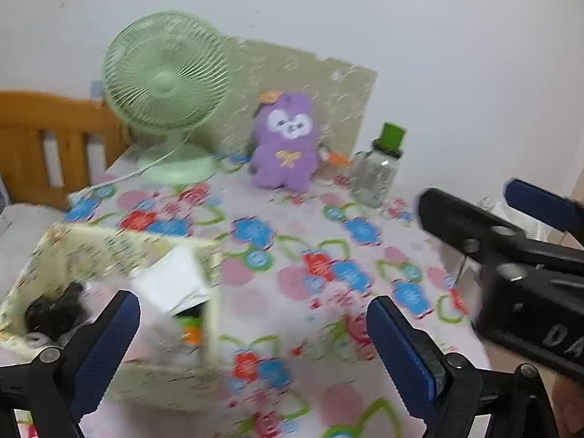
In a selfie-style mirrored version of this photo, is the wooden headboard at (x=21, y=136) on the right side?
yes
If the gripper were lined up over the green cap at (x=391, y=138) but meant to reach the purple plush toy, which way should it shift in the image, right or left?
left
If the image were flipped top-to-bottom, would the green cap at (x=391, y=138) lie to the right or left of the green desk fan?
right
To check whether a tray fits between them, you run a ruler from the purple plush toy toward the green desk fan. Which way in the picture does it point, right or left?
left
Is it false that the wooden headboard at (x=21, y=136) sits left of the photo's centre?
no
